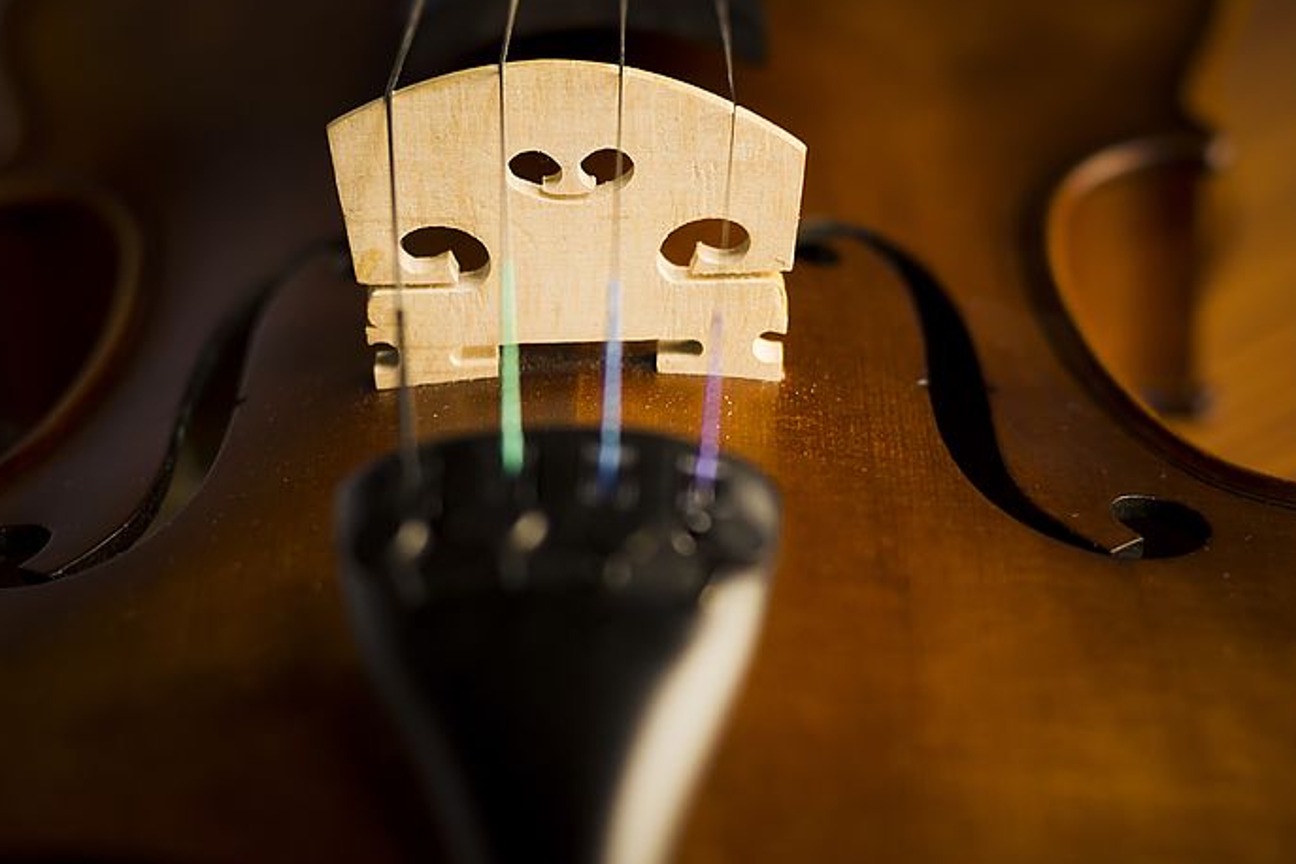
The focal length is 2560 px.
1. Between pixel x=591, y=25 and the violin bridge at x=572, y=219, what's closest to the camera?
violin bridge at x=572, y=219
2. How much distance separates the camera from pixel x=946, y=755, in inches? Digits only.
8.5
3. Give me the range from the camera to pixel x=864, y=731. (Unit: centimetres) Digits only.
21.6
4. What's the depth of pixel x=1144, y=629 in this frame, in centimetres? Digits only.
23.2
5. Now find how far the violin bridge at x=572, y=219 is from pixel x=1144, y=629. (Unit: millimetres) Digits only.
68
